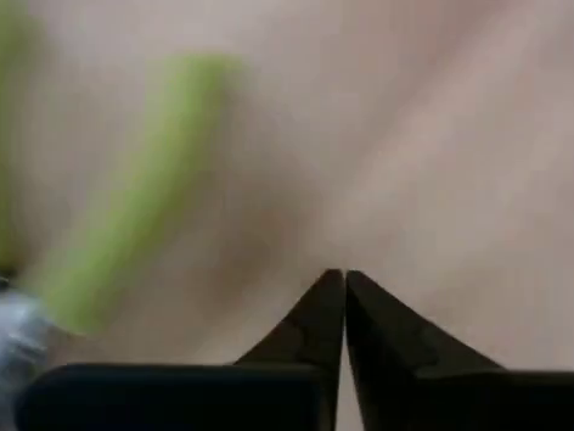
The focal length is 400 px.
Tell me how far into the scene the surface at (141,223) sits, measured from the camera.
roughly 10.8 centimeters
Tell me if the surface at (403,186) is beyond 7 centimeters from the camera. (yes/no)
yes
how far away is the surface at (282,96) from the camera in this shot
roughly 11.0 centimeters
How far from the camera would you say the surface at (186,217) is?
roughly 10.9 centimeters
distance camera the surface at (212,295)
roughly 10.9 centimeters
the depth at the surface at (534,78)?
roughly 11.5 centimeters
dist the surface at (282,96) to the surface at (186,217)?
roughly 4.3 centimeters
